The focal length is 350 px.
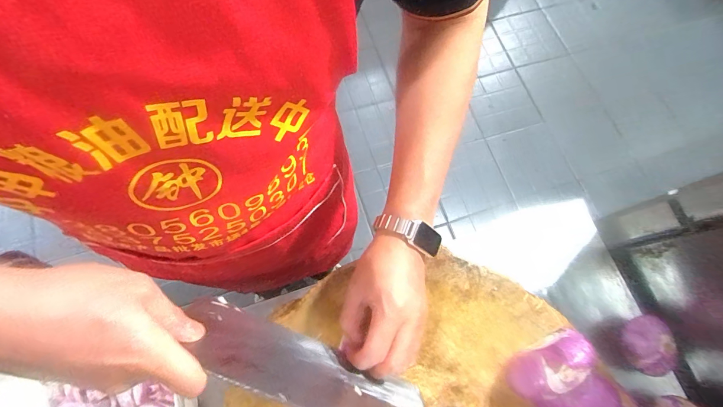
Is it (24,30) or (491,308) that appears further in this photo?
(491,308)

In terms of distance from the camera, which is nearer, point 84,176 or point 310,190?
point 84,176

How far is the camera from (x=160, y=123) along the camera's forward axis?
18.8 centimetres

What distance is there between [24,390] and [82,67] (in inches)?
20.67

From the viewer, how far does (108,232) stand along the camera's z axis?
26.9 cm

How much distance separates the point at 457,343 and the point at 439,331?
22 mm

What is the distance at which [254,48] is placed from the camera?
0.18m

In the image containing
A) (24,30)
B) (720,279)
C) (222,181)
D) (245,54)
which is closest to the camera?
(24,30)

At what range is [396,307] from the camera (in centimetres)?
29.0

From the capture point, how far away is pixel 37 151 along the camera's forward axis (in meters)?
0.17

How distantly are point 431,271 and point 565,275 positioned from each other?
1.100 ft

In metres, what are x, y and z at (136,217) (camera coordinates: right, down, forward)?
(-0.160, 0.010, 0.247)

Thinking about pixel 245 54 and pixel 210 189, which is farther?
pixel 210 189

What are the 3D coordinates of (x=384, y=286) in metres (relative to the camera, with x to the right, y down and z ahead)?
(0.020, 0.070, 0.296)

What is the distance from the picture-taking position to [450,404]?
344 millimetres

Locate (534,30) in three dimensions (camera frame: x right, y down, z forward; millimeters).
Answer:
(1139, -1139, 2294)

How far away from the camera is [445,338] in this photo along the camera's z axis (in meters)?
0.36

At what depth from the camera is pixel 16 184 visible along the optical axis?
0.20 meters

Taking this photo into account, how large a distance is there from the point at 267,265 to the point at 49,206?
261mm

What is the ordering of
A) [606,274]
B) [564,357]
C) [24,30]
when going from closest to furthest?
[24,30] < [564,357] < [606,274]

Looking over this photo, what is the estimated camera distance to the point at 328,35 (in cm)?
20.0

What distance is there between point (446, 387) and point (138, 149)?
0.34m

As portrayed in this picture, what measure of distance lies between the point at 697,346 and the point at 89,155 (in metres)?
0.77
